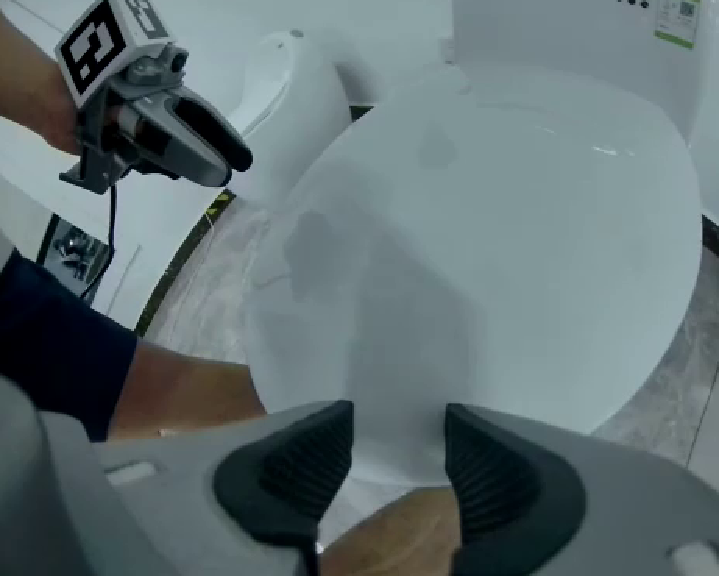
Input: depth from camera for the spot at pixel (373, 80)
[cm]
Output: Looks like 87.9 cm.
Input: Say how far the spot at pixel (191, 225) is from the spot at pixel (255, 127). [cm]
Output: About 112.8 cm apart.
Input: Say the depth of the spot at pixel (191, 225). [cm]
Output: About 148.4 cm.
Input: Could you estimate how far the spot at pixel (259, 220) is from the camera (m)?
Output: That's 1.218 m.
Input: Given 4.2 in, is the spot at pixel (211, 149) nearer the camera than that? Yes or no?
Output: No.
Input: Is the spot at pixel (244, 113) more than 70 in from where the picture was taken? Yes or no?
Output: No.
